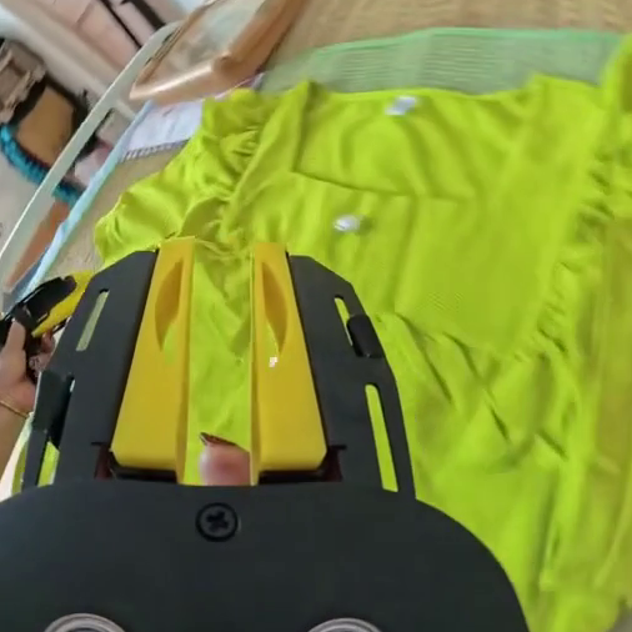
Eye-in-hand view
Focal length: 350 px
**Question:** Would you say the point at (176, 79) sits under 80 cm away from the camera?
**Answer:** yes

